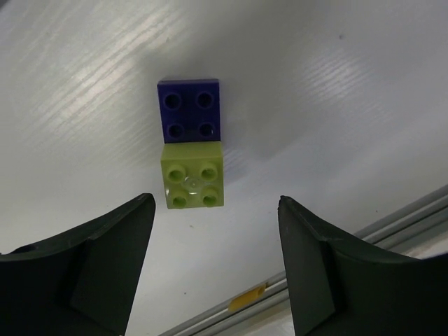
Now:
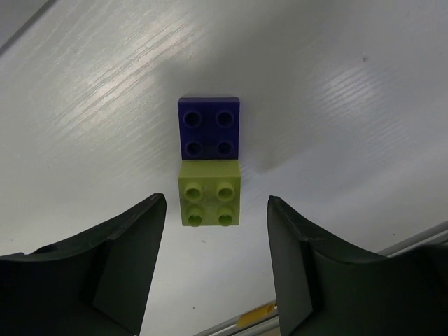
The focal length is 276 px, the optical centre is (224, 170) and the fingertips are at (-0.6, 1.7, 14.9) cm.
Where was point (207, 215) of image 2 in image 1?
[191, 197]
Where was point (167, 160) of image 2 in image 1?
[150, 145]
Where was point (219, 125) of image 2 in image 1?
[199, 107]
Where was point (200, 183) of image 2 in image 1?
[182, 165]
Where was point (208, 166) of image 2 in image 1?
[190, 148]
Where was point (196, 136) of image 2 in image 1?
[177, 118]
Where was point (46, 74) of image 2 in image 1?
[20, 60]
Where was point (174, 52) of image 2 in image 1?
[151, 34]
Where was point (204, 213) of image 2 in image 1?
[188, 194]
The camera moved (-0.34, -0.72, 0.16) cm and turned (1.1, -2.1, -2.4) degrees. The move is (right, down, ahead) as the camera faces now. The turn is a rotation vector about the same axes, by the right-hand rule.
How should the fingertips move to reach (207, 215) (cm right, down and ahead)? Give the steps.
Match in image 1: (191, 197)
Lens distortion: small
Corrected for the turn = (191, 197) rotated by (-1.1, 2.1, 2.4) degrees = (200, 201)
Shift in y = 201 - 215 = -14 px
Pixels from centre = 201 - 170 = 31 px
Depth = (focal length * move down - pixels from centre * move ahead) / shift = (276 * (-0.72) - 31 * 0.16) / (-14) = (-198.72 - 4.96) / (-14) = -203.68 / (-14) = 14.5 cm
Right of the camera = (x - centre x) * depth / focal length = (207 - 224) * 14.5 / 276 = -0.9 cm
Down from the camera = (y - centre y) * depth / focal length = (215 - 170) * 14.5 / 276 = 2.4 cm
Offset = (right, down, depth) - fingertips = (-0.9, 2.4, 14.5) - (-0.6, 1.7, 14.9) = (-0.3, 0.7, -0.4) cm
If I closed now, would that point be between the fingertips? yes
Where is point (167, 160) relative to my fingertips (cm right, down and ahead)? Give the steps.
Match in image 1: (150, 145)
Lens distortion: small
Corrected for the turn = (150, 145) rotated by (-1.1, 2.1, 2.4) degrees = (162, 148)
Shift in y = 148 - 160 = -12 px
Pixels from centre = 148 - 170 = -22 px
Depth = (focal length * move down - pixels from centre * move ahead) / shift = (276 * (-0.72) - (-22) * 0.16) / (-12) = (-198.72 - (-3.52)) / (-12) = -195.2 / (-12) = 16.3 cm
Right of the camera = (x - centre x) * depth / focal length = (167 - 224) * 16.3 / 276 = -3.4 cm
Down from the camera = (y - centre y) * depth / focal length = (160 - 170) * 16.3 / 276 = -0.6 cm
Offset = (right, down, depth) - fingertips = (-3.4, -0.6, 16.3) - (-0.6, 1.7, 14.9) = (-2.8, -2.3, 1.4) cm
If I closed now, would that point be between the fingertips? no
